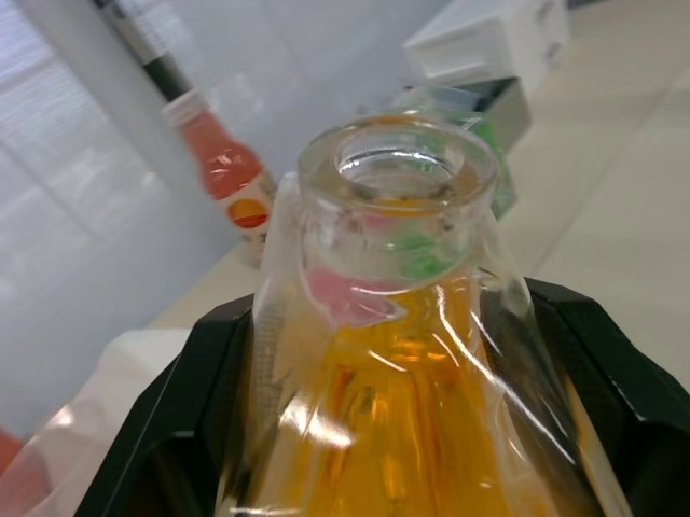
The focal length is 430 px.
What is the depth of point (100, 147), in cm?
54.7
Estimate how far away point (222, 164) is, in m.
0.403
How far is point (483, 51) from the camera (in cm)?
46.6
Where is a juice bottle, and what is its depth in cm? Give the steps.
Pixel: (235, 178)
Endpoints: (205, 188), (255, 153)
Size in the image = sqrt((255 - 205)^2 + (188 - 153)^2) = 61 px
Real size: about 6.0 cm
Distance from the camera = focal length * real size / size in the image = 430 * 6.0 / 61 = 42.3 cm
